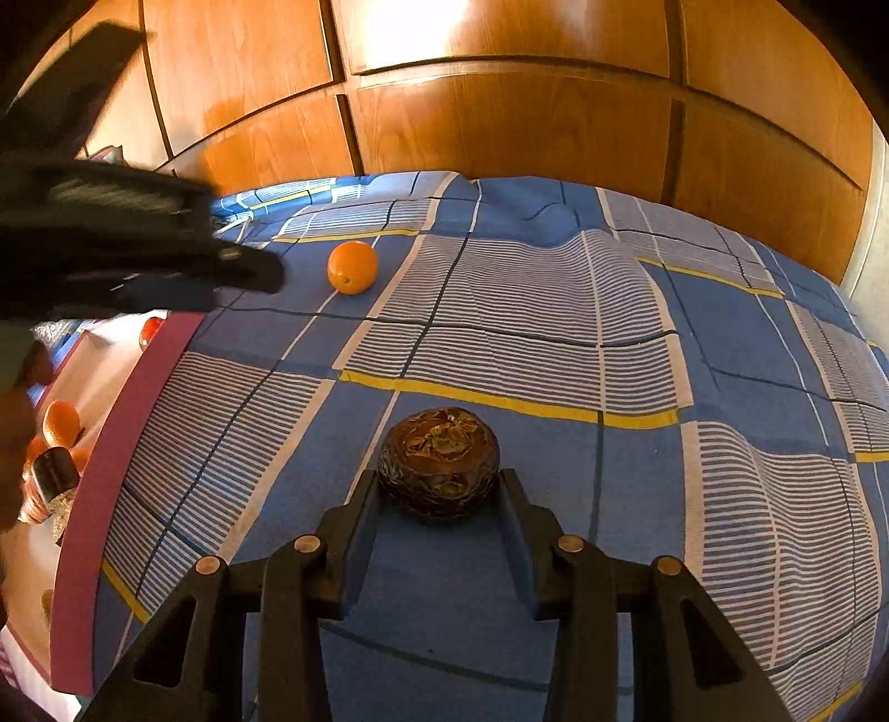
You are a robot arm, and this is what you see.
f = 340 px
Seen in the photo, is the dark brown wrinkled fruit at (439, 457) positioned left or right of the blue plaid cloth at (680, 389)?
Left.
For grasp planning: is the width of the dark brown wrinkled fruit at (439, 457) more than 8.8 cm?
No.
